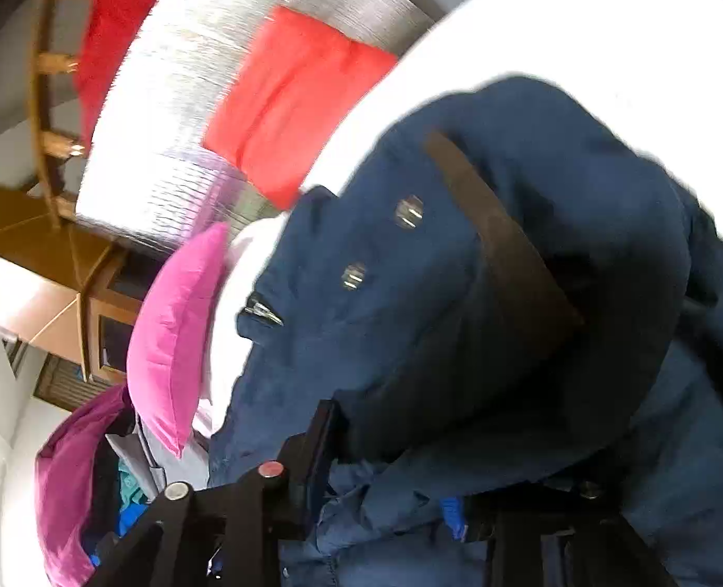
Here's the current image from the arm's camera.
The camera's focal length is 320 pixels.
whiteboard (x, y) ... No whiteboard in this image.
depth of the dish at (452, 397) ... Not in this picture.
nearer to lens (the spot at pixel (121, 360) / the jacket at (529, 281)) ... The jacket at (529, 281).
